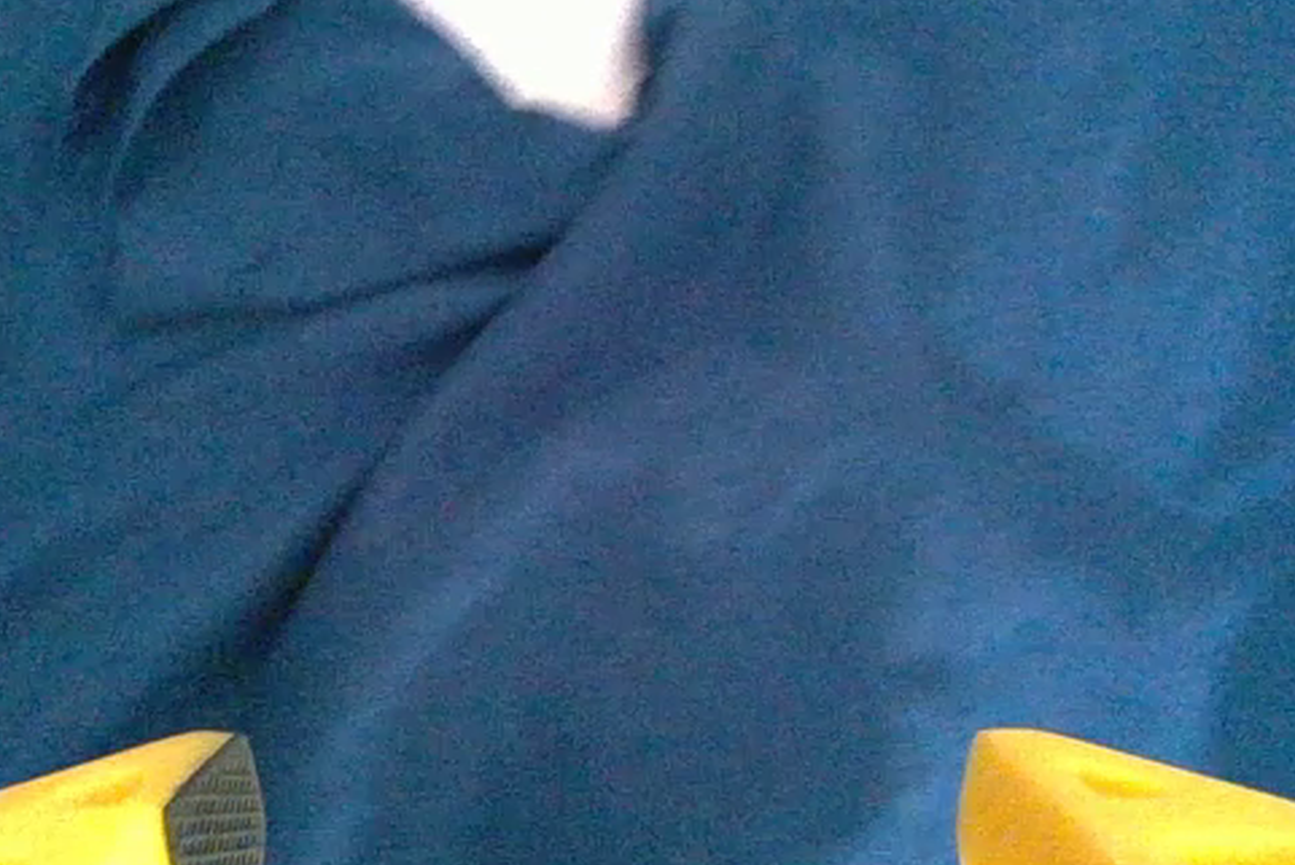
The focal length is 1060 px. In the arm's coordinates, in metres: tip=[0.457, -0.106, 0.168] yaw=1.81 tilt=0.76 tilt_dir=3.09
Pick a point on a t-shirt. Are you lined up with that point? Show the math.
T-shirt: at (849, 475)
Where the gripper would land if lowered vertically: (442, 733)
Gap right in the image ~ 0.101 m
Gap up in the image ~ 0.059 m
Image right, in the arm's axes = (cos(yaw), sin(yaw)) = (cos(1.81), sin(1.81)) = (-0.237, 0.972)
Image up, in the arm's axes = (-sin(yaw), cos(yaw)) = (-0.972, -0.237)
Move = gap right * image right + gap up * image up = 0.101 * (-0.237, 0.972) + 0.059 * (-0.972, -0.237) = (-0.081, 0.084) m
Target = tip + move = (0.457, -0.106) + (-0.081, 0.084) = (0.376, -0.022) m
Distance to move = sqrt((-0.081)**2 + 0.084**2) = 0.117 m
Lined up (within 0.02 m)? 0.117 >= 0.02, so no
